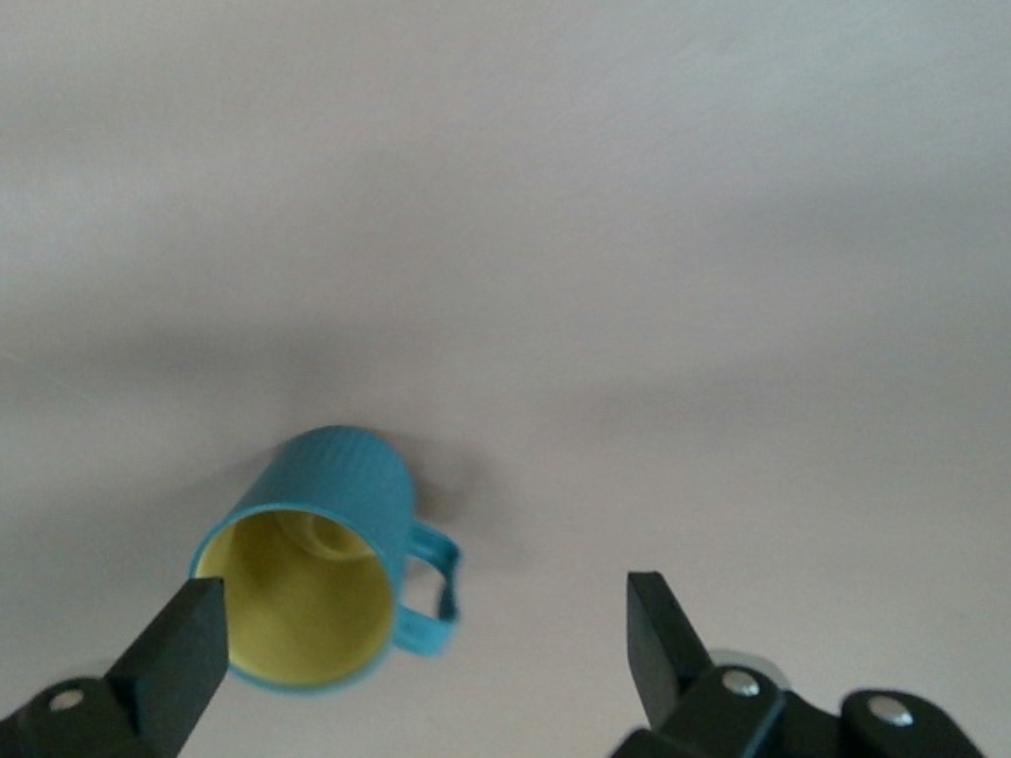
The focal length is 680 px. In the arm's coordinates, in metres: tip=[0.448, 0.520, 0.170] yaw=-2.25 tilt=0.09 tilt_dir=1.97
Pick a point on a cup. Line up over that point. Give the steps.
Cup: at (313, 565)
Where the gripper would land: (463, 390)
Gap right in the picture ≈ -0.069 m
Gap up in the picture ≈ -0.074 m
Picture right, in the arm's axes = (cos(yaw), sin(yaw)) = (cos(-2.25), sin(-2.25)) = (-0.628, -0.778)
Picture up, in the arm's axes = (-sin(yaw), cos(yaw)) = (0.778, -0.628)
Move = gap right · picture right + gap up · picture up = -0.069 · (-0.628, -0.778) + (-0.074) · (0.778, -0.628) = (-0.014, 0.100) m
New position = tip + move = (0.448, 0.520) + (-0.014, 0.100) = (0.434, 0.620) m
Length of the move = √((-0.014)² + 0.100²) = 0.101 m
Lined up to begin with (within 0.02 m)? 0.101 ≥ 0.02, so no
